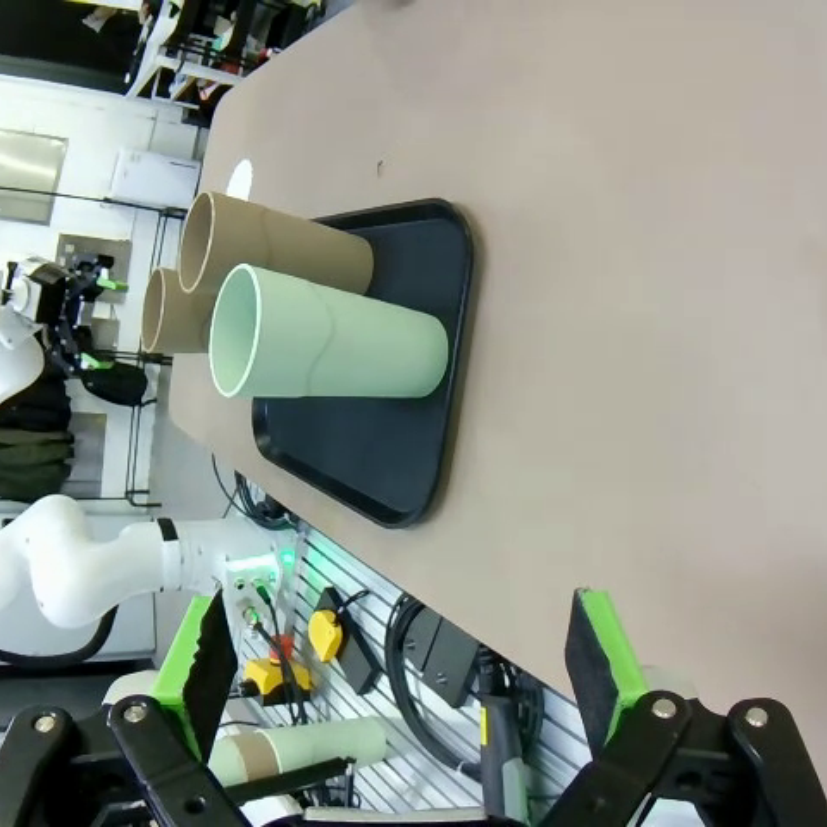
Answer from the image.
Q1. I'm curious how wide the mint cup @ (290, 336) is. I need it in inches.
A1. 2.8 inches

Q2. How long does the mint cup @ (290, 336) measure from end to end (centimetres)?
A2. 17.2 centimetres

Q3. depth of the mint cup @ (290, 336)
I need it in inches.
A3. 14.8 inches

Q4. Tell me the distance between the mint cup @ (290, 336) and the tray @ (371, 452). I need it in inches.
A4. 7.5 inches

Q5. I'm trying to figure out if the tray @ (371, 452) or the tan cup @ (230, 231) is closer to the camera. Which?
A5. The tan cup

